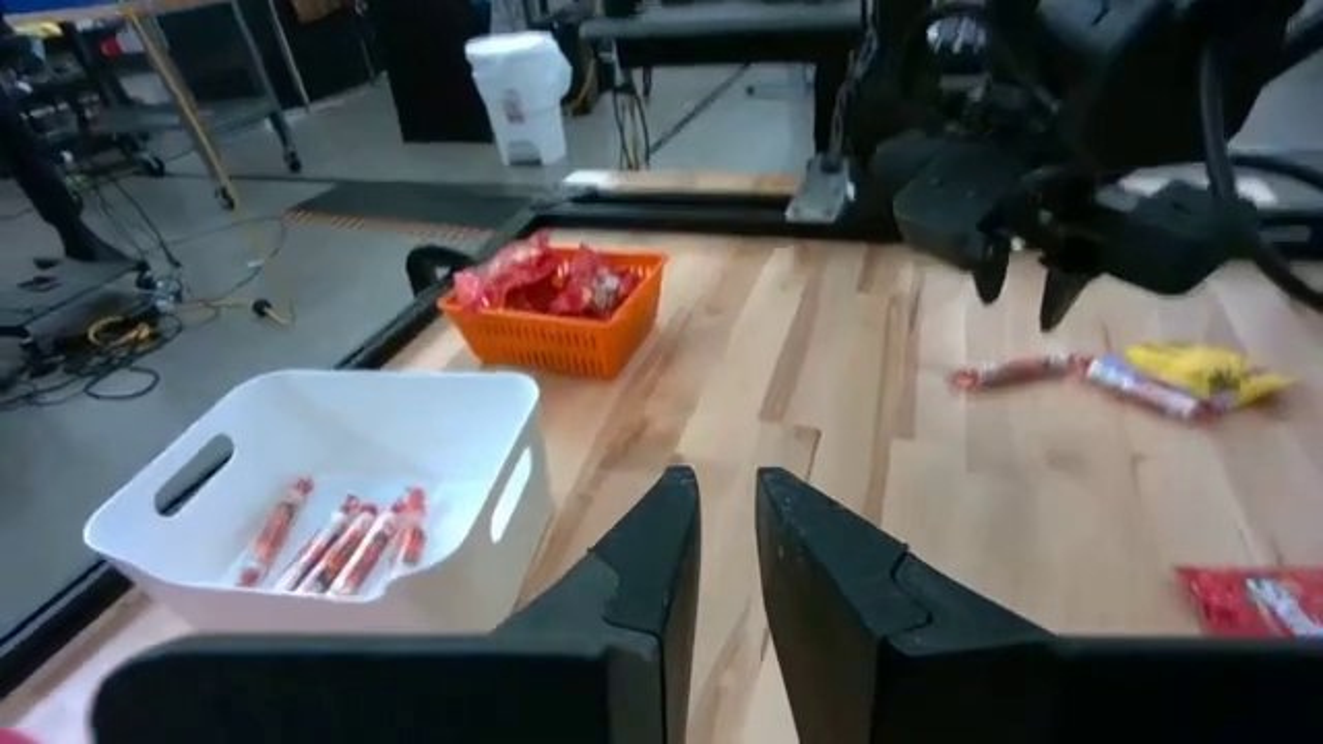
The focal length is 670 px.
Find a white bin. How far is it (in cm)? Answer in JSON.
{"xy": [517, 60], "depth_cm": 340.7}
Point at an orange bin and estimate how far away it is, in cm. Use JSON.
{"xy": [581, 348], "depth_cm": 48.8}
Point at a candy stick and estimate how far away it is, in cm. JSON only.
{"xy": [273, 536], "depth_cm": 39.1}
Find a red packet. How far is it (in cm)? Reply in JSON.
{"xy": [1255, 602], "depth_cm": 29.7}
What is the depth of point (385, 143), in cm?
447.0
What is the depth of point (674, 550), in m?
0.076
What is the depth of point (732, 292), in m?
0.595
